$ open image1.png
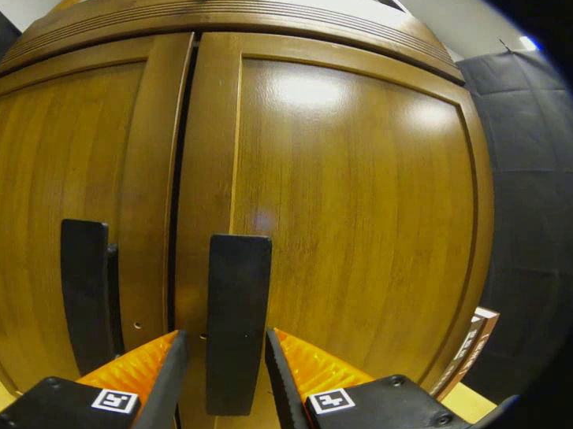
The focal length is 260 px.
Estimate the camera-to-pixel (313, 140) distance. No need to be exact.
160 mm
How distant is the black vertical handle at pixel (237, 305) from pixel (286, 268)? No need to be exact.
48 mm
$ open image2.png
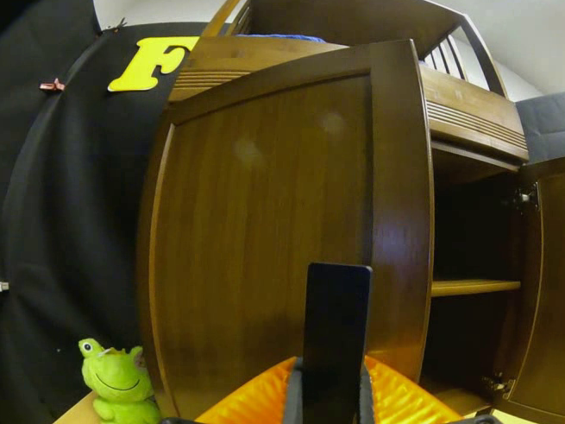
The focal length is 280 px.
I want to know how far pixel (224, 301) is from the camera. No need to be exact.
196 mm
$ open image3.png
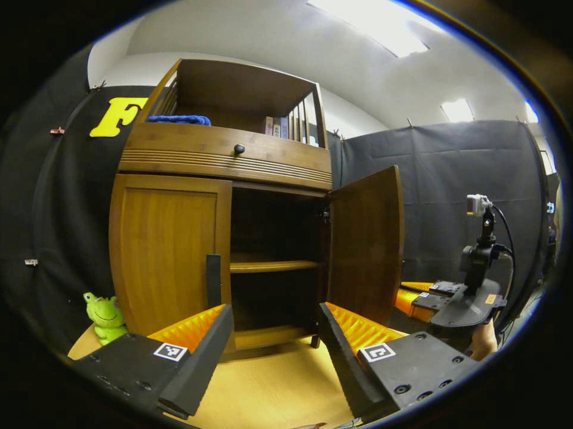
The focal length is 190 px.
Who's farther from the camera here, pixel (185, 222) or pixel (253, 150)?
Pixel (253, 150)
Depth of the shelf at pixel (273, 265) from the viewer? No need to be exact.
487 mm
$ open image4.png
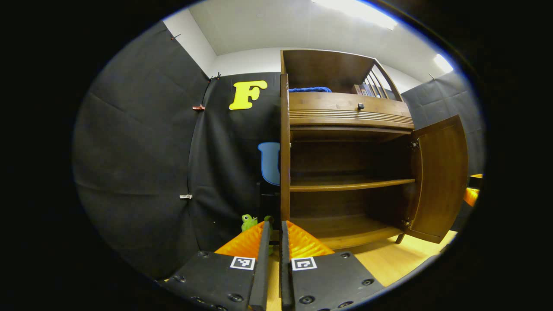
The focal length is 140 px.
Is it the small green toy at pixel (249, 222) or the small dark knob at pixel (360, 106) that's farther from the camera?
The small green toy
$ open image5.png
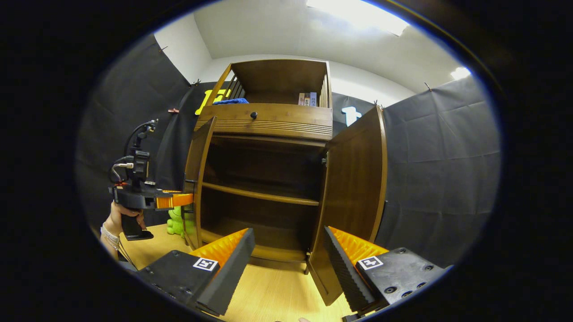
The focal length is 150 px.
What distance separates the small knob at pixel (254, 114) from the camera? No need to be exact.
475 mm
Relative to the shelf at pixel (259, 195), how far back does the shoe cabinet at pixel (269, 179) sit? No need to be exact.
314 mm
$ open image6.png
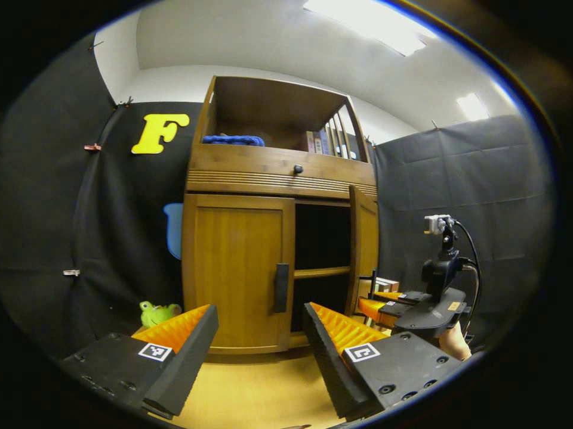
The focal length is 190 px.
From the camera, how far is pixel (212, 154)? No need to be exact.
464 mm
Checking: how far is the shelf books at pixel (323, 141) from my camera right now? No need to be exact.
868 mm
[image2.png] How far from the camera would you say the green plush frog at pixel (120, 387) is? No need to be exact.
302 mm
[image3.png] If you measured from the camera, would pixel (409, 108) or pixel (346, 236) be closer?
Pixel (346, 236)
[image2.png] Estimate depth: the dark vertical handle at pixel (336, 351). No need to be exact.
105 mm
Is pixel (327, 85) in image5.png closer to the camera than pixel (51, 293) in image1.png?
No
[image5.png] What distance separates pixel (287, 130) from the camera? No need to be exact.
475 mm
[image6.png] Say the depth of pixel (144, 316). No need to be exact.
390 mm
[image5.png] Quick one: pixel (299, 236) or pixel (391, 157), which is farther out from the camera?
Pixel (391, 157)
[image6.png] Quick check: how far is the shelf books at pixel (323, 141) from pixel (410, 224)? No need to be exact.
929 mm
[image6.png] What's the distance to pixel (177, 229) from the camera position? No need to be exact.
812 mm
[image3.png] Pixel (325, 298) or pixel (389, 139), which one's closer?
Pixel (325, 298)
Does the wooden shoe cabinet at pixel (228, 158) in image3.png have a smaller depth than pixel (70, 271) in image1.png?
No
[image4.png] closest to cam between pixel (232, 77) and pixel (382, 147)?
Pixel (382, 147)
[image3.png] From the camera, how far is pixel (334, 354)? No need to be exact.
82 mm
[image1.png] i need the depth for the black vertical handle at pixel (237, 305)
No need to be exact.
114 mm
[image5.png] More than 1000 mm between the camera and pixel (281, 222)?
No
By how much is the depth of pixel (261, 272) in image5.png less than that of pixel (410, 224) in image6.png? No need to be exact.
769 mm
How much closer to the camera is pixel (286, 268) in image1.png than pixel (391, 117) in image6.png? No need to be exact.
1895 mm
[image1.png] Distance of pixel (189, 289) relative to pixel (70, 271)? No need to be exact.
72 mm
